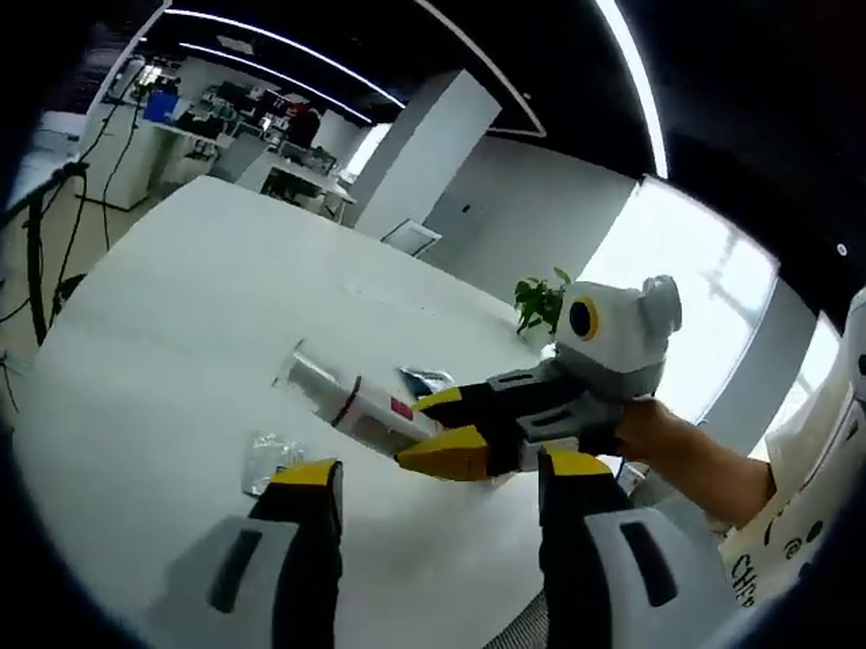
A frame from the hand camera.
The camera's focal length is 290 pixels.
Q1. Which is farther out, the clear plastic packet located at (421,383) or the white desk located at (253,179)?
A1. The white desk is the farther one.

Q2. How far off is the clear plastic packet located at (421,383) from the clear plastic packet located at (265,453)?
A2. Straight line: 10.5 in.

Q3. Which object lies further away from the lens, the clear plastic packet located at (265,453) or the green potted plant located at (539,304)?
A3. The green potted plant, by depth.

